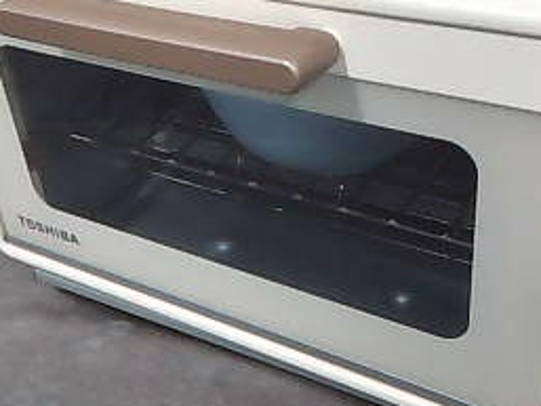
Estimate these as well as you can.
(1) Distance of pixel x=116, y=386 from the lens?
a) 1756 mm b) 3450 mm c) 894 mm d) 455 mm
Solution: d
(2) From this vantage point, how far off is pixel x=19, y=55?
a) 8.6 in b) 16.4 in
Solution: b
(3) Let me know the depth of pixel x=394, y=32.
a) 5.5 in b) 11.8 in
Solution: b
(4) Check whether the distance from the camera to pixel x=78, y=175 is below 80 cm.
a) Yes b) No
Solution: a
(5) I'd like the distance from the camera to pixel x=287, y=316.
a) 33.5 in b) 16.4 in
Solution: b
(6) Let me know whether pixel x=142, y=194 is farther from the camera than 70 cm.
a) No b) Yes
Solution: a
